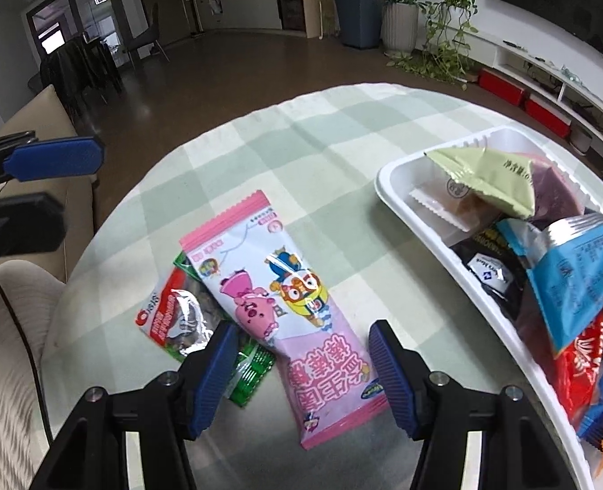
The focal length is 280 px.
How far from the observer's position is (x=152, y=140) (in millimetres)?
1311

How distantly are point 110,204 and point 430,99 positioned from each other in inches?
50.89

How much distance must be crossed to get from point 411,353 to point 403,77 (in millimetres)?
1881

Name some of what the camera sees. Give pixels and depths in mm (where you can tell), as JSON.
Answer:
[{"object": "pink snack pack", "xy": [287, 302], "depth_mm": 120}, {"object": "soft sofa", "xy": [39, 124]}]

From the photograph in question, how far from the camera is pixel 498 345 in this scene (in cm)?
11.9

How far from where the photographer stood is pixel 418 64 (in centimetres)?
153.8

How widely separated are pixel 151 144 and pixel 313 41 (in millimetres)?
1943

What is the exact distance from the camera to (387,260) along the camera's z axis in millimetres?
160

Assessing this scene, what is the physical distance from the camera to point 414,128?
24.5 cm

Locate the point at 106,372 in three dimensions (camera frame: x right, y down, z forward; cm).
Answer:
(-12.9, 8.2, 13.1)

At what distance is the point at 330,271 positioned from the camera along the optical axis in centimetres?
15.9

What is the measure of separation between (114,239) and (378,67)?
6.556 ft

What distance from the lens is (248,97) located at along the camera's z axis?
1437mm

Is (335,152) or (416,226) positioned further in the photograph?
(335,152)

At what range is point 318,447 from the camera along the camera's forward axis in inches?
4.06

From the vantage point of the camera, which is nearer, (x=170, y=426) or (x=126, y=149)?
(x=170, y=426)

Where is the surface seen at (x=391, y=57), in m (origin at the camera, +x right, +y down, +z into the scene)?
(0.699, -1.475, 1.676)

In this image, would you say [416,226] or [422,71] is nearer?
[416,226]
